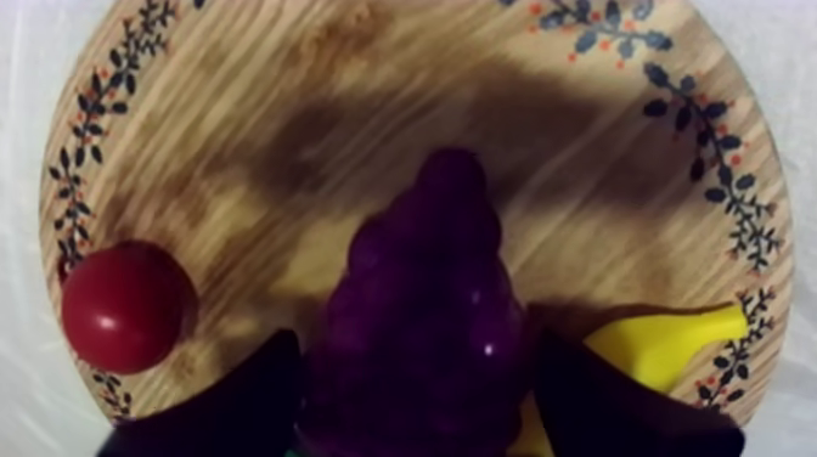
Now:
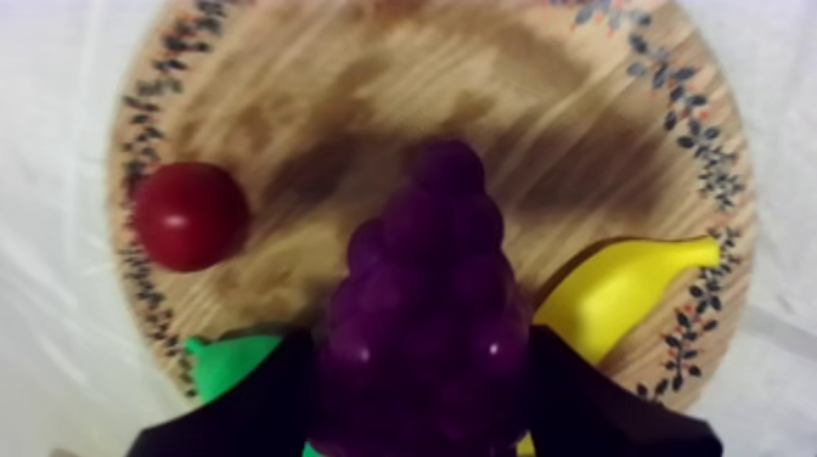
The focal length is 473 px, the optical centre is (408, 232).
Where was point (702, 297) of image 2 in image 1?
[727, 367]
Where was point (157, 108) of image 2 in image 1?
[81, 180]
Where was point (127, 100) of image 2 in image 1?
[52, 171]
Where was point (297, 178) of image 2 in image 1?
[242, 257]
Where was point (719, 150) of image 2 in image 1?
[754, 201]
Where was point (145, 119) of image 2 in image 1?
[70, 193]
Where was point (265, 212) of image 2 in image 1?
[211, 295]
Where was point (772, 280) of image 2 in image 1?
[803, 334]
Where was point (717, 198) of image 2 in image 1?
[750, 258]
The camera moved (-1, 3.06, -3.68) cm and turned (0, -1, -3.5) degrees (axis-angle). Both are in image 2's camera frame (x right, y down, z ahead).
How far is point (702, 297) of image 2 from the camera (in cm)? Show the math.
Match in image 1: (727, 367)
Lens distortion: too large to triangulate
Depth by eye ≈ 17.9 cm
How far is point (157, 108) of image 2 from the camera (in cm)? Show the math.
Match in image 1: (81, 180)
Lens distortion: too large to triangulate
Depth by eye ≈ 20.4 cm
